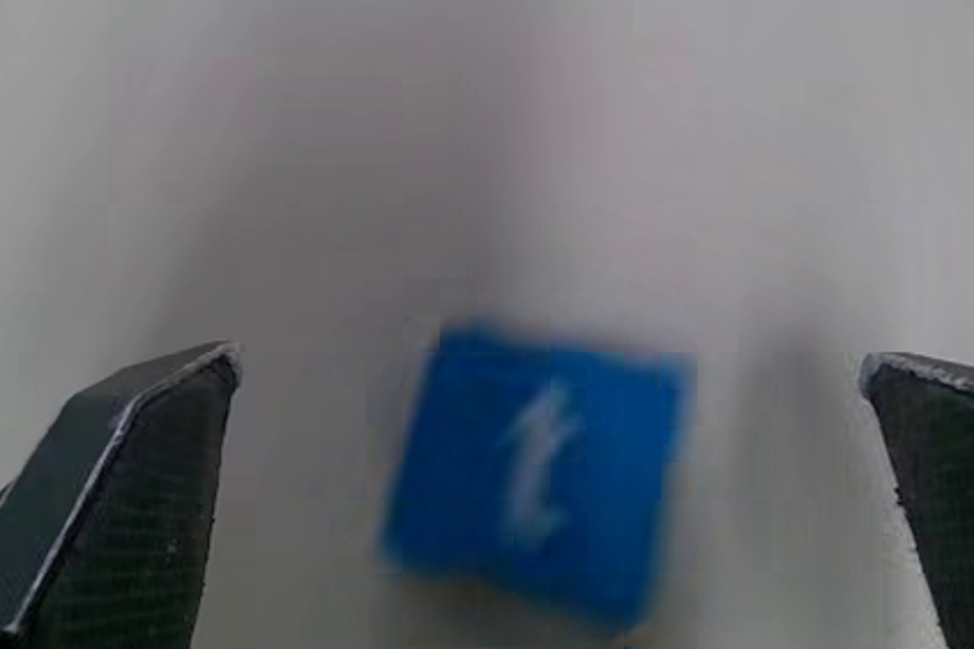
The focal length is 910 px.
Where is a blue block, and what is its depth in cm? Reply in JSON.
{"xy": [528, 489], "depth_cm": 10.6}
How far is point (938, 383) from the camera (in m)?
0.09
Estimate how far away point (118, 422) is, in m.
0.07
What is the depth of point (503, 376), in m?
0.11
